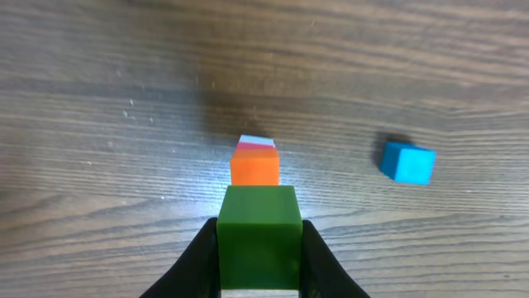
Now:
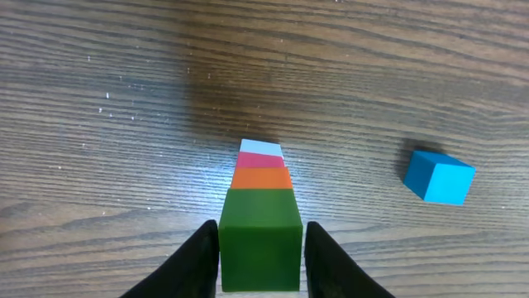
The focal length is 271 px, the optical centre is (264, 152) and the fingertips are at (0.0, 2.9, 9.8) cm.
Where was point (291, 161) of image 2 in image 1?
[283, 154]
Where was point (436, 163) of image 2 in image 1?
[401, 149]
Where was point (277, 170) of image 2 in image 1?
[270, 159]
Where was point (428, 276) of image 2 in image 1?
[410, 257]
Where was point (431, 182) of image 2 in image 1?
[399, 165]
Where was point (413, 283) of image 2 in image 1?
[398, 265]
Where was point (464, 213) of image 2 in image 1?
[436, 197]
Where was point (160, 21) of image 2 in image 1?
[175, 43]
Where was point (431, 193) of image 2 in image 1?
[400, 174]
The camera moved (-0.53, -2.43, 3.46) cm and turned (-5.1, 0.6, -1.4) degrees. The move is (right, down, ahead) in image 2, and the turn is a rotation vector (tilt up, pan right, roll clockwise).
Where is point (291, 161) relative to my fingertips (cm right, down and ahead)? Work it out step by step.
Match in image 1: (283, 154)
Lens distortion: small
Without the rotation = (283, 154) rotated by (5.1, -0.6, 1.4) degrees = (280, 130)
Shift in y = 130 - 161 = -31 px
Pixels from centre = 130 - 152 = -22 px
Depth = (focal length * move down - pixels from centre * move ahead) / shift = (271 * (-2.43) - (-22) * 3.46) / (-31) = (-658.53 - (-76.12)) / (-31) = -582.41 / (-31) = 18.8 cm
Right of the camera = (x - centre x) * depth / focal length = (291 - 264) * 18.8 / 271 = 1.9 cm
Down from the camera = (y - centre y) * depth / focal length = (161 - 152) * 18.8 / 271 = 0.6 cm
From the fingertips = (right, down, depth) - fingertips = (1.9, 0.6, 18.8) - (0.0, 2.9, 9.8) = (1.9, -2.3, 9.0) cm
Between the fingers? no
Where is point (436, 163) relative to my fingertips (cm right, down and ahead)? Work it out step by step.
Match in image 1: (401, 149)
Lens distortion: small
Without the rotation = (401, 149) rotated by (5.1, -0.6, 1.4) degrees = (398, 128)
Shift in x = 398 - 436 = -38 px
Pixels from centre = 398 - 264 = 134 px
Depth = (focal length * move right - pixels from centre * move ahead) / shift = (271 * (-0.53) - 134 * 3.46) / (-38) = (-143.63 - 463.64) / (-38) = -607.27 / (-38) = 16.0 cm
Right of the camera ~ 10.3 cm
Down from the camera ~ 0.7 cm
From the fingertips = (right, down, depth) - fingertips = (10.3, 0.7, 16.0) - (0.0, 2.9, 9.8) = (10.3, -2.2, 6.2) cm
Between the fingers? no
